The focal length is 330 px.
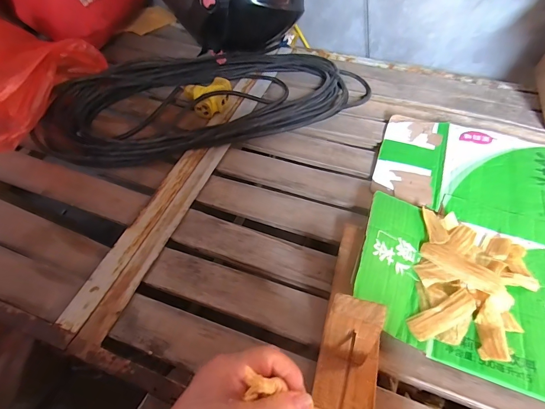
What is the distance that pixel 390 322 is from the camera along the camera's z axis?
0.371m

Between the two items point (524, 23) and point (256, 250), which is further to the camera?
point (524, 23)

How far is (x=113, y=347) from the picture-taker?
399 millimetres

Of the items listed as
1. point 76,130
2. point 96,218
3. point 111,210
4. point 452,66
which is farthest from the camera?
point 96,218

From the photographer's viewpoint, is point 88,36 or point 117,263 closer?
point 117,263

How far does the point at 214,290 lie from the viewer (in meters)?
0.419

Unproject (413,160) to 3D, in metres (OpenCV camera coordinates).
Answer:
(0.228, -0.072, 0.547)

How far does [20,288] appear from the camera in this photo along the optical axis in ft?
1.341

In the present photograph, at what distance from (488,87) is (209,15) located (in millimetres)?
594

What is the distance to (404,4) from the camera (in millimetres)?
750

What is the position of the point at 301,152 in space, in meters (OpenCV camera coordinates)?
(0.051, -0.091, 0.589)

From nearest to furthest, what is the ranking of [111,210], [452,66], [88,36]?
[111,210]
[88,36]
[452,66]

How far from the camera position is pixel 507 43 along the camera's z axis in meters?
0.728

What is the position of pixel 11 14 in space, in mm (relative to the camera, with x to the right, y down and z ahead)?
(-582, -422, 720)

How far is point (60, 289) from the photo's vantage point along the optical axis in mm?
418

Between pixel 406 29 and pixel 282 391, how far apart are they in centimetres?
82.3

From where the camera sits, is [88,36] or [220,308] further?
[88,36]

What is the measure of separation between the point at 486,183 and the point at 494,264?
0.515 ft

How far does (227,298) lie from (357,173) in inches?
11.89

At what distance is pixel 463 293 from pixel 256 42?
643mm

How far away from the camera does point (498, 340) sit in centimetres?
36.0

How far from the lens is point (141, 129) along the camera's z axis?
23.66 inches

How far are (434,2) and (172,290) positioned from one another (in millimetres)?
792
